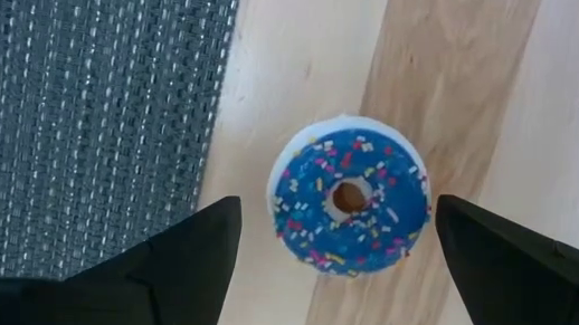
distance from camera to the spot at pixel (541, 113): 11.1cm
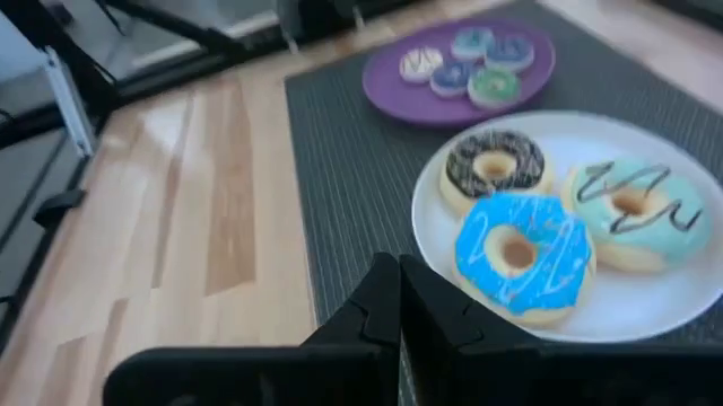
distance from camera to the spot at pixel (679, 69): 34.0cm
